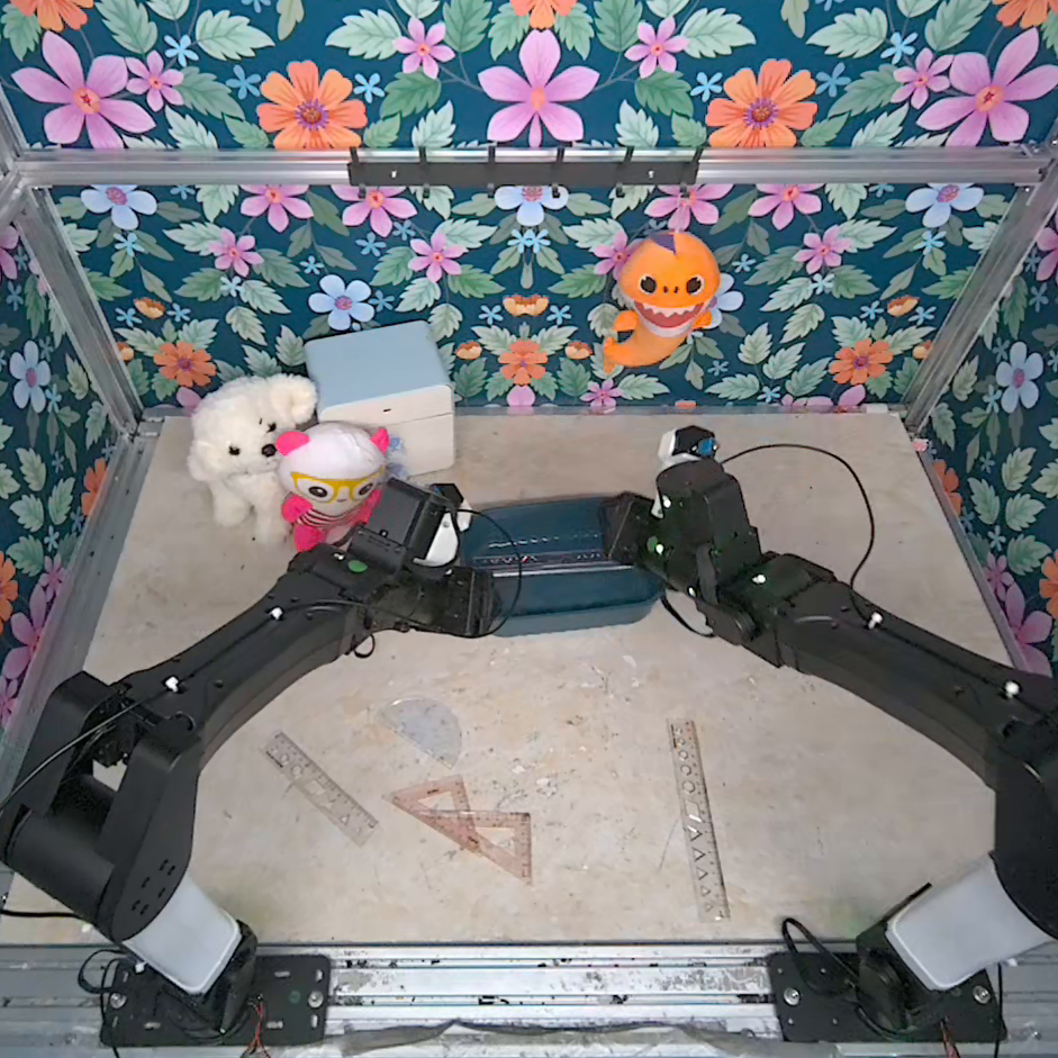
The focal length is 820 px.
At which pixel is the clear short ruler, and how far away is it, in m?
(353, 819), 0.860 m
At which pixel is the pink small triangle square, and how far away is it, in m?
(506, 839), 0.847 m
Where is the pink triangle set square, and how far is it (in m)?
(459, 821), 0.857 m
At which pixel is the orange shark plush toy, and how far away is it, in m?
(670, 279), 0.983 m
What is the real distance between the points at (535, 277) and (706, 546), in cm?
55.5
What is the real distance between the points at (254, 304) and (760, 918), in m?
0.94
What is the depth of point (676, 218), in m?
1.02
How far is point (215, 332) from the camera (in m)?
1.16
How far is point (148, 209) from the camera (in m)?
1.01
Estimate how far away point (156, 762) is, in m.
0.44
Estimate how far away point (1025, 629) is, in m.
1.03
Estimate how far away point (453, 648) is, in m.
0.98
